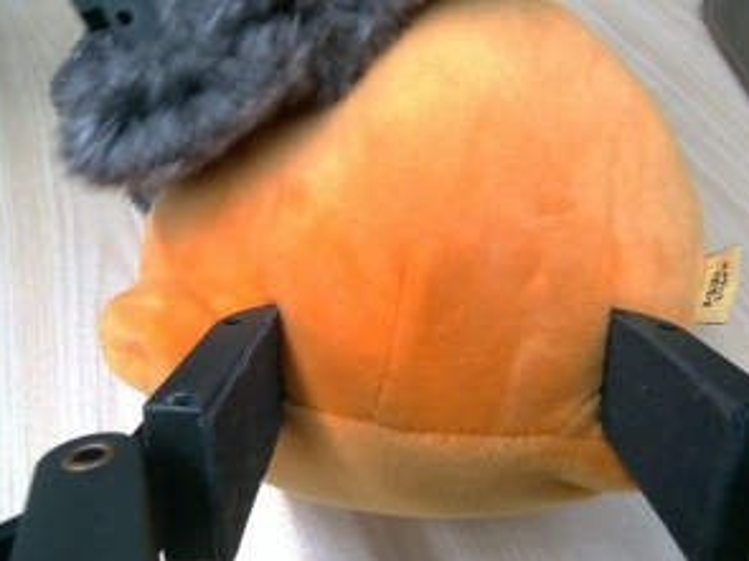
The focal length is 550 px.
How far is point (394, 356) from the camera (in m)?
0.09
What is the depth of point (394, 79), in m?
0.09
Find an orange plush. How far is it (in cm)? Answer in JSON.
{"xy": [445, 214], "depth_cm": 9.0}
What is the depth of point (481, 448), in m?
0.09
